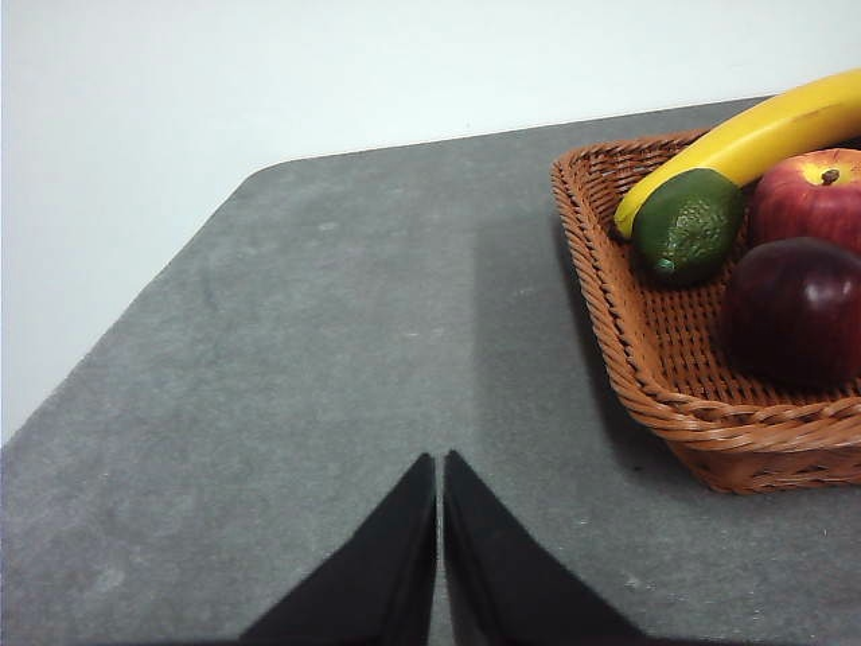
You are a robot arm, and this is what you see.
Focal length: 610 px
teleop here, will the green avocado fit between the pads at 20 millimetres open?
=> No
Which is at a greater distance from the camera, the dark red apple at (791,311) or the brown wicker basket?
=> brown wicker basket
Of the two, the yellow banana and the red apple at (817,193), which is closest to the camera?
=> red apple
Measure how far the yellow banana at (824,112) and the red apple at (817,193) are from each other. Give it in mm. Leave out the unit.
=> 96
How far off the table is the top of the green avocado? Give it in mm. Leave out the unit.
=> 67
